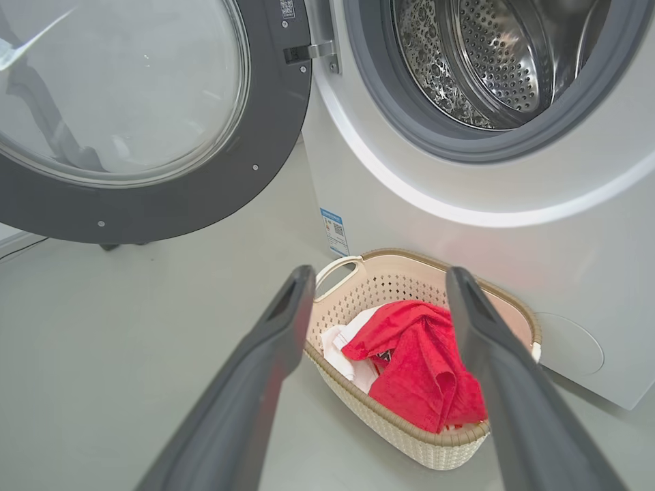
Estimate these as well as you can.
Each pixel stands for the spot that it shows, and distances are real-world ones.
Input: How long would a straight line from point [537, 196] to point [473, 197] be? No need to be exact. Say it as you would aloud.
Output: eighty-one millimetres
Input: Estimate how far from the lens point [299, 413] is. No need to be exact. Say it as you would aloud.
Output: five hundred eight millimetres
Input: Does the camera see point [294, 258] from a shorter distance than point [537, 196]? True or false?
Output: false
